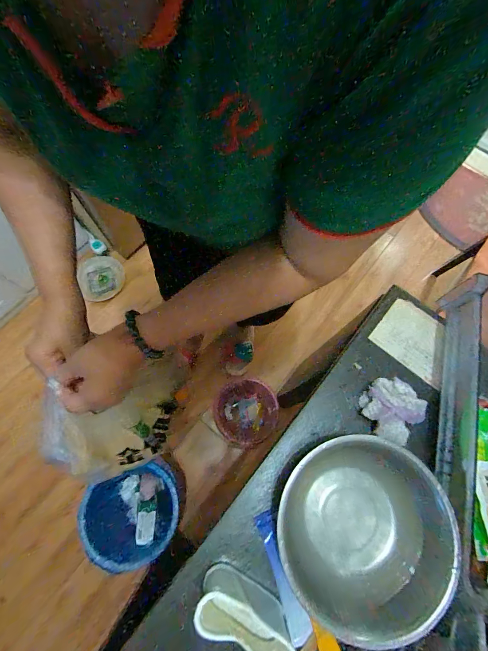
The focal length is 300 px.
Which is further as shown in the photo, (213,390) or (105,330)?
(213,390)

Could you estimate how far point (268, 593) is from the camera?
0.39 m

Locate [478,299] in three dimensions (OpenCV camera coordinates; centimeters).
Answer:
(33.9, -3.8, 43.8)

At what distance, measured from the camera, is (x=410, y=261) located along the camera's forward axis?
1521 mm

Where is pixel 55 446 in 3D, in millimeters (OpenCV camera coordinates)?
(-285, 183, 456)

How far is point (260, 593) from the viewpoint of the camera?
0.39 meters

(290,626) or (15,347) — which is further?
(15,347)

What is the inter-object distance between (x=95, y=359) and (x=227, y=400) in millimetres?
829

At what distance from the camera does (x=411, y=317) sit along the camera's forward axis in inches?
20.64

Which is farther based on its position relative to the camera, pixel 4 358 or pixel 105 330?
pixel 4 358

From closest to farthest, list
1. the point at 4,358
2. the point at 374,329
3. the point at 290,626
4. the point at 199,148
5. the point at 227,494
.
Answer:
the point at 199,148
the point at 290,626
the point at 374,329
the point at 227,494
the point at 4,358

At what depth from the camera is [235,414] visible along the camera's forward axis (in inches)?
45.37

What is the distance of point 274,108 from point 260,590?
1.791 feet

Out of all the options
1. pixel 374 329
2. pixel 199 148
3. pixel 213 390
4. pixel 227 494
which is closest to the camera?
pixel 199 148

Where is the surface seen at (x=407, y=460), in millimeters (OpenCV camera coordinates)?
(215, 178, 398)

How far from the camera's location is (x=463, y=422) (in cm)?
39.7

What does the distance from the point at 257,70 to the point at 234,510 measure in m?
0.50

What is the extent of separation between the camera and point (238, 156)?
0.30 metres

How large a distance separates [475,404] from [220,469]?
0.90 metres

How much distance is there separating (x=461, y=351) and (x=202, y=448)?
36.49 inches

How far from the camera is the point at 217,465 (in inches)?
42.96

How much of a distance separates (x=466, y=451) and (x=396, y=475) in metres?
0.09

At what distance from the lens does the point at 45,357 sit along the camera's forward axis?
36.7 centimetres
